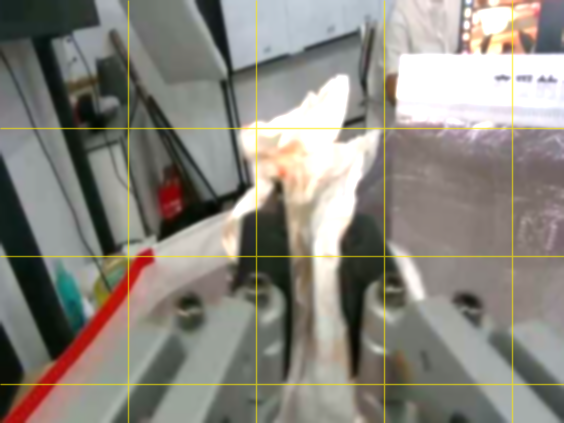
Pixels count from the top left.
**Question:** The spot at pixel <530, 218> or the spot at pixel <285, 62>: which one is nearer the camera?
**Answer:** the spot at pixel <530, 218>

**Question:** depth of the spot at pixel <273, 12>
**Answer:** roughly 258 cm

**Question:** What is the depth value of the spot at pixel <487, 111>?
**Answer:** roughly 26 cm

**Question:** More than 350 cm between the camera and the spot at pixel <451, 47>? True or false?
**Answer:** false

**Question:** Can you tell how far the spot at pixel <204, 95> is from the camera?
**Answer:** roughly 275 cm

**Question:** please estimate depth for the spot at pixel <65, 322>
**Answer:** roughly 75 cm

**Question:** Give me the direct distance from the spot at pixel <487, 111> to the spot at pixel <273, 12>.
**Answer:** roughly 256 cm

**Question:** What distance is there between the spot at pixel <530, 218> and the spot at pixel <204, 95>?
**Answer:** roughly 271 cm

